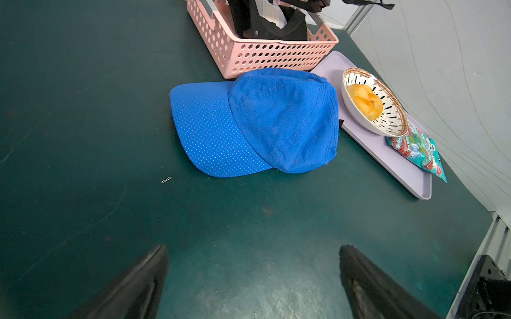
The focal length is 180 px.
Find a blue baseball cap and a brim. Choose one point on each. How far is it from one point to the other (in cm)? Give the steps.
Blue baseball cap: pixel (252, 124), depth ≈ 25.3 cm
Brim: pixel (221, 153), depth ≈ 24.2 cm
Gap in the image plane ≈ 5.8 cm
Depth gap = 25.3 - 24.2 = 1.1 cm
Distance = √(gap in the image plane² + depth gap²) = √(5.8² + 1.1²) = 5.9 cm
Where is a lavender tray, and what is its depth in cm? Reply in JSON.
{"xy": [414, 177], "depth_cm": 42.2}
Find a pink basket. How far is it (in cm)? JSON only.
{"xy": [240, 55], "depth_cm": 30.1}
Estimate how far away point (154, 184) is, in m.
0.22
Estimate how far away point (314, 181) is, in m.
0.31
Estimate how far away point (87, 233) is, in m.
0.18
